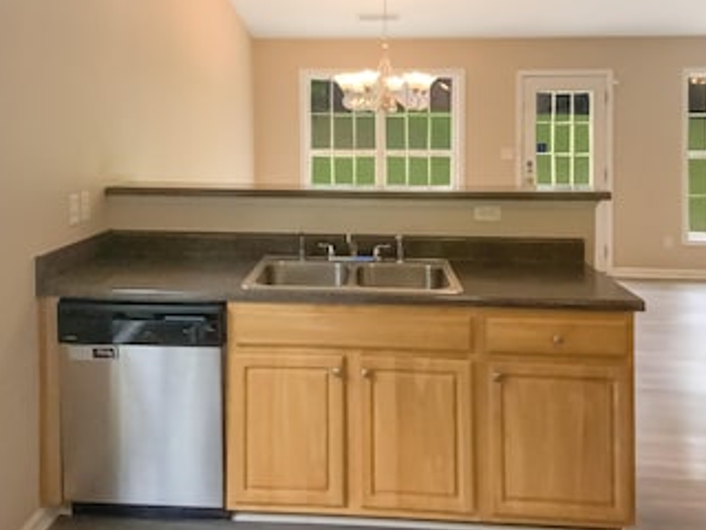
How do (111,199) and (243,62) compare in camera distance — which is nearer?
(111,199)

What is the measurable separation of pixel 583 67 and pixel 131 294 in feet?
21.2

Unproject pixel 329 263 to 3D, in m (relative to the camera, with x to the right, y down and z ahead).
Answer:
(-0.10, 0.00, 3.45)

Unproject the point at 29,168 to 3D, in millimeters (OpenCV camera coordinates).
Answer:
(-1105, -328, 2849)

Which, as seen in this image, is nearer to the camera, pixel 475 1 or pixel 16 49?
pixel 16 49

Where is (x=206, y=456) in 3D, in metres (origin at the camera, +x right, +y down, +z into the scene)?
(-0.52, 0.68, 2.99)

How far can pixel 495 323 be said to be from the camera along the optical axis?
2836 mm

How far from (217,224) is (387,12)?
14.5 ft

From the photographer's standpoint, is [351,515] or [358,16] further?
[358,16]

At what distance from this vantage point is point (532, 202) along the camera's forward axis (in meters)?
3.44

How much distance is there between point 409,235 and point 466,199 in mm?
279

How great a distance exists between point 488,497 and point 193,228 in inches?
66.5

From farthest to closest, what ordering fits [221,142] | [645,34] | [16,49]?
[645,34] > [221,142] > [16,49]

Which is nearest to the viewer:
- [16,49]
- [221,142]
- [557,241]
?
[16,49]

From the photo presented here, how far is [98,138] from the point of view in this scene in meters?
3.58

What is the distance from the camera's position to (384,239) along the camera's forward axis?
3.52m

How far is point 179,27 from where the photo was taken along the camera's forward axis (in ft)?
17.1

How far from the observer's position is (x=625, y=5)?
23.7 ft

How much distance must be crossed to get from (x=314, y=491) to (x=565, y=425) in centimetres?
90

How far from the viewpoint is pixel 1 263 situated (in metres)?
2.65

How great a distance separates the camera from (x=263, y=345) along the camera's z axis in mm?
2931

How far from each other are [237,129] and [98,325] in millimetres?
4809

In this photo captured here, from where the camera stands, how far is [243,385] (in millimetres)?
2949
